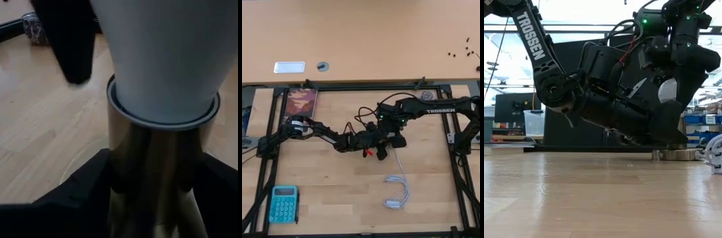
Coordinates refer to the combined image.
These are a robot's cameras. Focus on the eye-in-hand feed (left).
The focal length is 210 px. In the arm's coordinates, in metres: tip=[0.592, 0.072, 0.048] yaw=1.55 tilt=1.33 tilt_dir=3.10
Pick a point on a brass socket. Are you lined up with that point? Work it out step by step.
Brass socket: at (156, 172)
Where the gripper would land if lowered straight down: (147, 184)
Offset right in the image ~ -0.002 m
Offset up in the image ~ -0.028 m, ignoring height (the point only appears above the landing spot because of the viewpoint)
Image right, in the arm's axes = (cos(yaw), sin(yaw)) = (cos(1.55), sin(1.55)) = (0.021, 1.000)
Image up, in the arm's axes = (-sin(yaw), cos(yaw)) = (-1.000, 0.021)
Move = offset right * image right + offset up * image up = -0.002 * (0.021, 1.000) + (-0.028) * (-1.000, 0.021) = (0.028, -0.003) m
Target = tip + move = (0.592, 0.072) + (0.028, -0.003) = (0.620, 0.069) m
Distance to move = sqrt(0.028**2 + (-0.003)**2) = 0.028 m
Lined up (within 0.02 m)? 0.028 >= 0.02, so no
